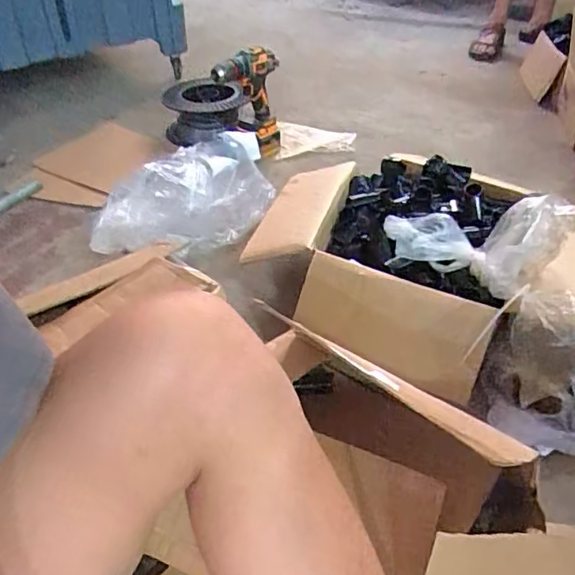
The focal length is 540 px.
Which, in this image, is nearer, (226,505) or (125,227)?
(226,505)

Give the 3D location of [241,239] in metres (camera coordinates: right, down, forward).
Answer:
(-0.091, -0.096, 1.063)

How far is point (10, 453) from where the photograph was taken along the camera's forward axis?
1.169ft

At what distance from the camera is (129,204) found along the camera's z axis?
0.981m

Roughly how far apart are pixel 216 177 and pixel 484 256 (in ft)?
1.717

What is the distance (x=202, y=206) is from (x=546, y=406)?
0.642 m

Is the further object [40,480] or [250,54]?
[250,54]

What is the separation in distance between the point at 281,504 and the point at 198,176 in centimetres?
75.8

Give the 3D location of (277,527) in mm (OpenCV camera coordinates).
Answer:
(-7, 163, 373)

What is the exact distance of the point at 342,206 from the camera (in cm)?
93.1

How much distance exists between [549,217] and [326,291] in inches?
12.43

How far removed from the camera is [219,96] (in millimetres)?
1419

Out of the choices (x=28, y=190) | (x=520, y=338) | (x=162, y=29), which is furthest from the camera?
(x=162, y=29)

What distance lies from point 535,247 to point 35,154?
150.3 cm

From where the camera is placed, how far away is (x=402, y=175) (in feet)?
3.256

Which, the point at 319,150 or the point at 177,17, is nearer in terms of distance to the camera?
the point at 319,150

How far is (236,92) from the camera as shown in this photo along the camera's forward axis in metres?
1.351

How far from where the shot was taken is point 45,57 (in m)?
1.654

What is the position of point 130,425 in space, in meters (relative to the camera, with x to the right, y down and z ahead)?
(-0.101, 0.089, 0.349)

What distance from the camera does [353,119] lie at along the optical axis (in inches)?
59.93

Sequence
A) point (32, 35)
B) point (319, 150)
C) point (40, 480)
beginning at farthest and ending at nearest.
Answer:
point (32, 35)
point (319, 150)
point (40, 480)

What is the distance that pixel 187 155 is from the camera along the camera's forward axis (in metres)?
1.073

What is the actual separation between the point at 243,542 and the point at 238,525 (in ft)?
0.044
